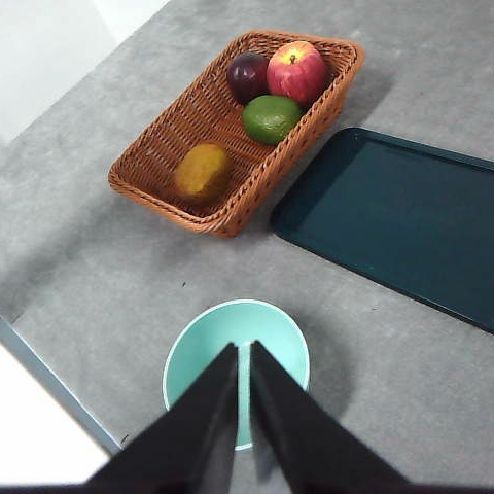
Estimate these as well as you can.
The fingertips would draw level with the yellowish fruit after a forward move of thirty-nine centimetres.
The left-right offset of the green fruit with respect to the end effector is three centimetres to the right.
Weighing the plate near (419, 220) against the bowl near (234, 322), the one closer to the hand is the bowl.
To grasp the yellowish fruit, the jaws have to slide left.
For the arm to point straight at the green fruit, its up/down shift in the gripper's own frame is two centimetres up.
Only counting the approach direction, the green fruit is forward of the fingertip plane by forty-two centimetres.
